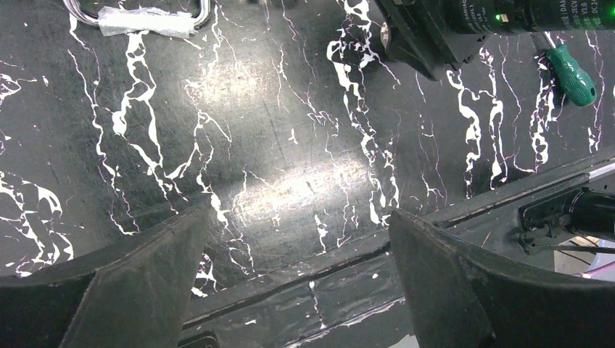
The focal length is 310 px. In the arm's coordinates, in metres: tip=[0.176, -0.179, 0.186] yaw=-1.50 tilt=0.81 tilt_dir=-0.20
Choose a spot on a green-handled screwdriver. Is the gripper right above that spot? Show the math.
Green-handled screwdriver: pixel (575, 80)
Spot straight below the gripper: (252, 177)
Offset right in the image ≈ 0.399 m
Offset up in the image ≈ 0.115 m
Image right, in the arm's axes = (cos(yaw), sin(yaw)) = (cos(-1.50), sin(-1.50)) = (0.071, -0.997)
Image up, in the arm's axes = (-sin(yaw), cos(yaw)) = (0.997, 0.071)
Move = offset right · image right + offset up · image up = 0.399 · (0.071, -0.997) + 0.115 · (0.997, 0.071) = (0.143, -0.390) m
New position = tip + move = (0.176, -0.179) + (0.143, -0.390) = (0.319, -0.569) m
Distance to move = √(0.143² + (-0.390)²) = 0.415 m
Lined up (within 0.02 m)? 0.415 ≥ 0.02, so no
